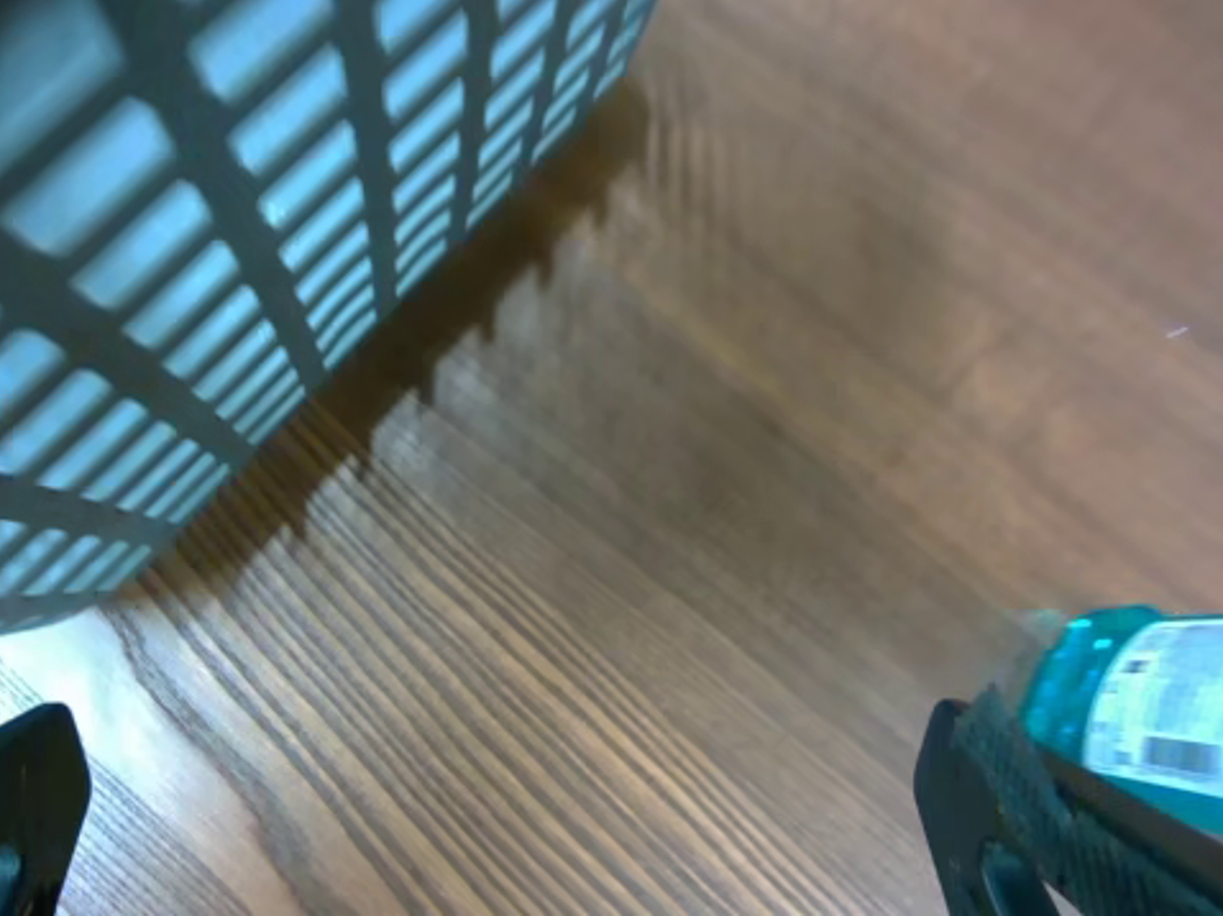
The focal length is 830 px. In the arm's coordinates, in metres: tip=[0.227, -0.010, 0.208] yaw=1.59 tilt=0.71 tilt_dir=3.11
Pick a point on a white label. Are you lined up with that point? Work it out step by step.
White label: pixel (1188, 671)
Spot straight below the gripper: (475, 694)
Offset right in the image ≈ 0.216 m
Offset up in the image ≈ 0.010 m
Image right, in the arm's axes = (cos(yaw), sin(yaw)) = (cos(1.59), sin(1.59)) = (-0.019, 1.000)
Image up, in the arm's axes = (-sin(yaw), cos(yaw)) = (-1.000, -0.019)
Move = offset right · image right + offset up · image up = 0.216 · (-0.019, 1.000) + 0.010 · (-1.000, -0.019) = (-0.014, 0.216) m
Target = tip + move = (0.227, -0.010) + (-0.014, 0.216) = (0.213, 0.206) m
Length of the move = √((-0.014)² + 0.216²) = 0.216 m
Lined up (within 0.02 m)? 0.216 ≥ 0.02, so no
